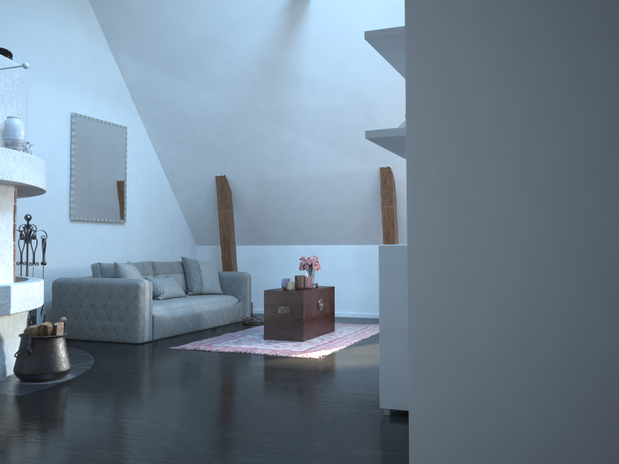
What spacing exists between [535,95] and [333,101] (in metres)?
6.48

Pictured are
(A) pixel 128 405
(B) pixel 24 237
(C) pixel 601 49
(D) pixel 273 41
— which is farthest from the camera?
(D) pixel 273 41

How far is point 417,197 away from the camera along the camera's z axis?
5.23ft

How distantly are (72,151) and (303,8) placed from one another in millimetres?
2941

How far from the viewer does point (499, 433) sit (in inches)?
52.2

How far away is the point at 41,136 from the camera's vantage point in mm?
6909

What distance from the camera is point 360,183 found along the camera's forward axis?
8.24 metres

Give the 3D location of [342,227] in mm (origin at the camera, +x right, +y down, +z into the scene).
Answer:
(428, -66, 8778)

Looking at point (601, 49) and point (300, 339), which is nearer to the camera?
point (601, 49)

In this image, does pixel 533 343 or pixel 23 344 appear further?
pixel 23 344

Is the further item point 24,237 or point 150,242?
point 150,242

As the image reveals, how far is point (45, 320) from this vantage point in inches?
274

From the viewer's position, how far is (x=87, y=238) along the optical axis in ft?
24.8

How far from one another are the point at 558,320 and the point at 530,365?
0.11 m

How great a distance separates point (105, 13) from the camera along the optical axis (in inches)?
302

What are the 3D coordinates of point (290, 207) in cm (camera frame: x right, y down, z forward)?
(-26, -32, 881)

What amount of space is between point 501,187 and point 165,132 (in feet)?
25.2

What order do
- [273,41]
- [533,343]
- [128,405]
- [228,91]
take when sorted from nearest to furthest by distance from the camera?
1. [533,343]
2. [128,405]
3. [273,41]
4. [228,91]

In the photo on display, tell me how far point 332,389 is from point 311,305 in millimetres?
2422

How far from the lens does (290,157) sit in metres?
8.27

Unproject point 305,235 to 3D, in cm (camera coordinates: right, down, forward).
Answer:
(-6, 4, 905)

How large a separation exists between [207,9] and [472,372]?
664 centimetres

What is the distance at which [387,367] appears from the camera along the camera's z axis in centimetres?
367
